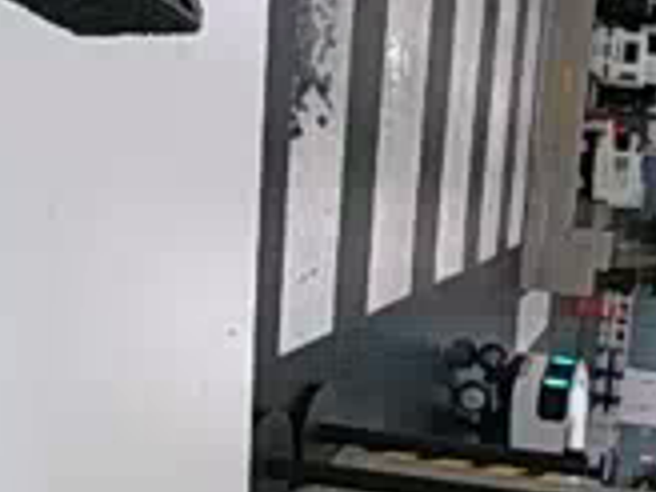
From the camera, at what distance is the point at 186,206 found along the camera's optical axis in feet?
1.818

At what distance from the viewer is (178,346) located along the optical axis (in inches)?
22.15

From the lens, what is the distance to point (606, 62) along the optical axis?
28.217 ft

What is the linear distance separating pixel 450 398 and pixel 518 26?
7.716 feet

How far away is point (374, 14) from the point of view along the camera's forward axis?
297.6cm

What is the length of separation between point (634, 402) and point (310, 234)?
9020mm

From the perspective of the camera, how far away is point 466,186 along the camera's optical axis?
4.483m

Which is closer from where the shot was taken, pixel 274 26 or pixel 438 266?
pixel 274 26

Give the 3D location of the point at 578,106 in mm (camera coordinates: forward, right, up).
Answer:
(7224, 2128, 1207)

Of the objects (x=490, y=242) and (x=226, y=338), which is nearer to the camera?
(x=226, y=338)

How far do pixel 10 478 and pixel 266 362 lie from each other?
6.751ft

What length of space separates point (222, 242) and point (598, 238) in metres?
7.536

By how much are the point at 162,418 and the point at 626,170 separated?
897.4cm

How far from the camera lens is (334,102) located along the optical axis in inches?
107.74

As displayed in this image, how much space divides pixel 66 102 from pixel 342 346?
2.626 m

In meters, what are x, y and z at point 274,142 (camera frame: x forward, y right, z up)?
(2.397, -0.128, 0.273)

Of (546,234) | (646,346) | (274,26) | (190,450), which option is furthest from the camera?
(646,346)

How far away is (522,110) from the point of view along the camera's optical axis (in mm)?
5748

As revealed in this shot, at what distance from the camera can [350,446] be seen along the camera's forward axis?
110.02 inches

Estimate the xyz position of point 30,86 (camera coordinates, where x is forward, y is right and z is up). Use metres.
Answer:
(0.428, -0.128, 0.071)

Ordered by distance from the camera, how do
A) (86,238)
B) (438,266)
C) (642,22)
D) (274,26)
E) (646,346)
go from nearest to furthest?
(86,238), (274,26), (438,266), (642,22), (646,346)

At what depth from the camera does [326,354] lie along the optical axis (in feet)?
9.548

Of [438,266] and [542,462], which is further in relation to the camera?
[438,266]
